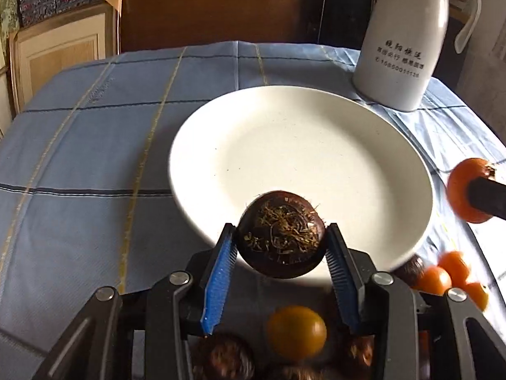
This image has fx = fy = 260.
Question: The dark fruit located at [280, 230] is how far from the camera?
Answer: The depth is 106 millimetres.

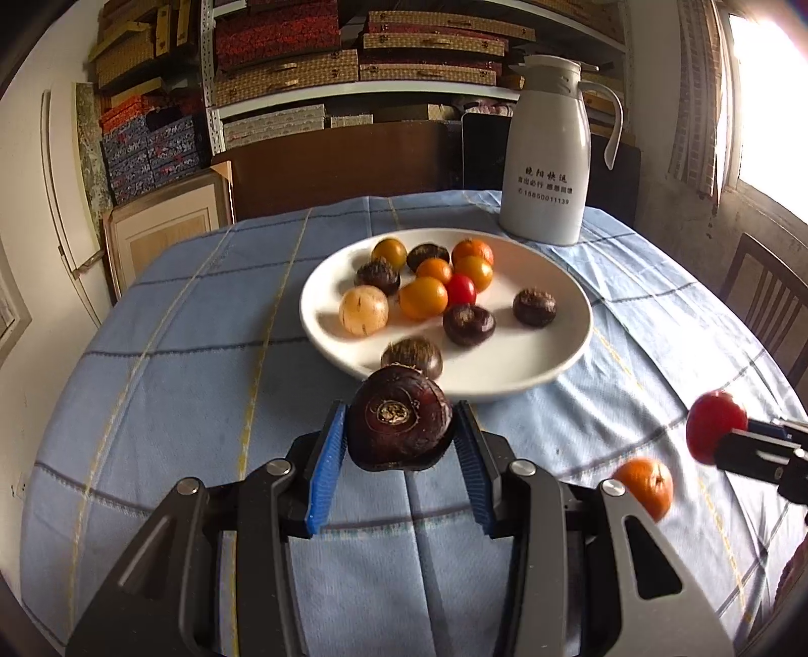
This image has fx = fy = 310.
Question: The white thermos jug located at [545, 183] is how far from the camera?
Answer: The depth is 367 millimetres.

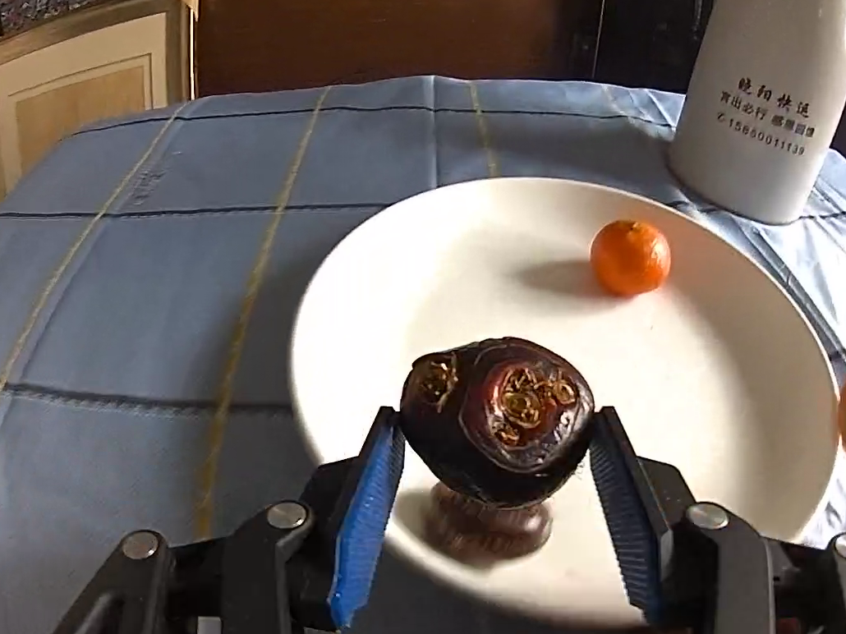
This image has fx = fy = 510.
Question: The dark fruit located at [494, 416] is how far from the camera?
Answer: The depth is 109 millimetres.

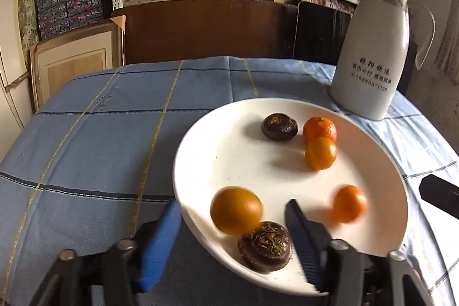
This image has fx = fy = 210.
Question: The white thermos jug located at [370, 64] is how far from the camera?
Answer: The depth is 291 millimetres.

